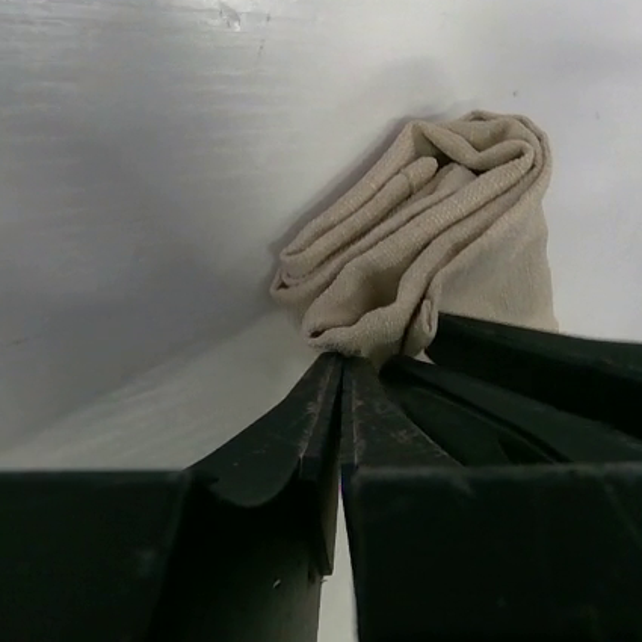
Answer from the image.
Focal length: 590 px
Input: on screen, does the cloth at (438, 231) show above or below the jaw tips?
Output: Above
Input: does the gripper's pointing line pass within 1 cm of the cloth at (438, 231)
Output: No
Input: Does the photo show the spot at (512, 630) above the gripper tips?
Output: No
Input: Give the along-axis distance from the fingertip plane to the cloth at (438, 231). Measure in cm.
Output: 2.7
